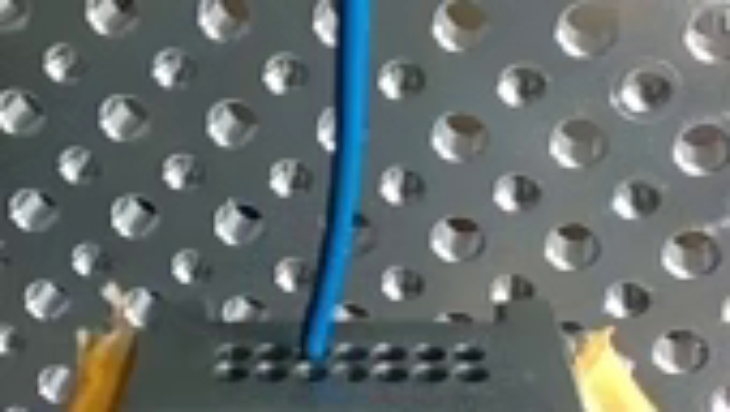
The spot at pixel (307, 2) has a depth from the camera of 214 millimetres.
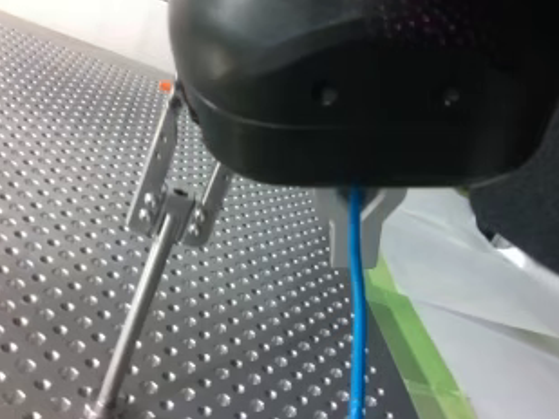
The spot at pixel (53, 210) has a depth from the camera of 400 millimetres.
